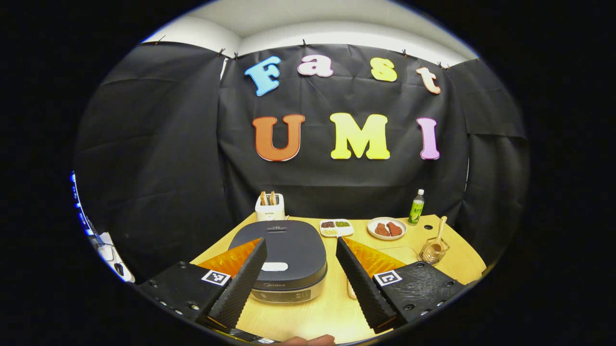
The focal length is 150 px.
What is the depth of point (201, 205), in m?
0.734
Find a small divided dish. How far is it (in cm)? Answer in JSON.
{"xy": [336, 227], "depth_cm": 66.3}
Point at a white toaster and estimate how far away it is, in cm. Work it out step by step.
Position in the image: (269, 207)
Opposite edges: (255, 208), (284, 206)
Size in pixels = sqrt((284 - 255)^2 + (208 - 206)^2) = 29 px
Real size: about 11.2 cm
Depth = focal length * real size / size in pixels = 150 * 11.2 / 29 = 57.9 cm
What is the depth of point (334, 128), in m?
0.809
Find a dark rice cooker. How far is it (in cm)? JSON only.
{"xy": [284, 260], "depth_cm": 22.6}
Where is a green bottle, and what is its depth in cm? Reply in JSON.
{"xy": [417, 207], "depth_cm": 58.5}
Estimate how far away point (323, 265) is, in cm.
21.2
